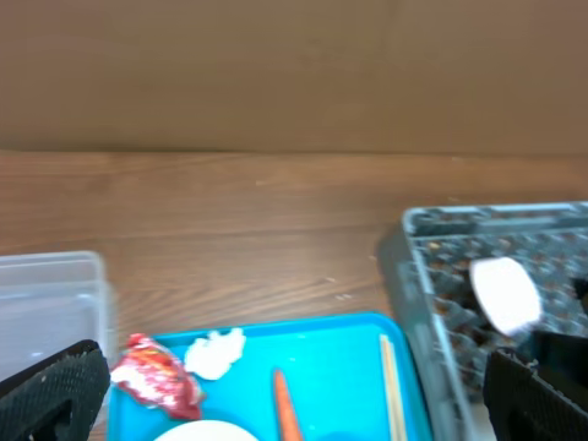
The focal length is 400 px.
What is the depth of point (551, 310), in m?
0.672
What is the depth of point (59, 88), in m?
0.558
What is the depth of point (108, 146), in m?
0.673
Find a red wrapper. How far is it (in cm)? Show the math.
Position in the image: (150, 374)
Edge pixels: (122, 355), (199, 406)
Span in the image = sqrt((199 - 122)^2 + (406 - 355)^2) = 92 px
True span ≈ 11.6 cm
Depth = focal length * true span / span in the image = 400 * 11.6 / 92 = 50.4 cm
